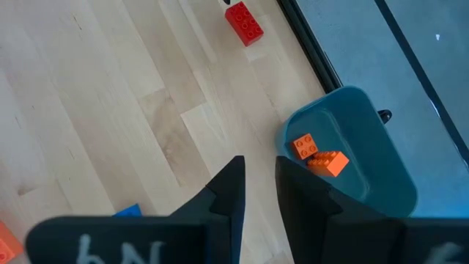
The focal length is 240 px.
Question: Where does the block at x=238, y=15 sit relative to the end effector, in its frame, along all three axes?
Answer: 1 mm to the left, 97 mm up, 329 mm forward.

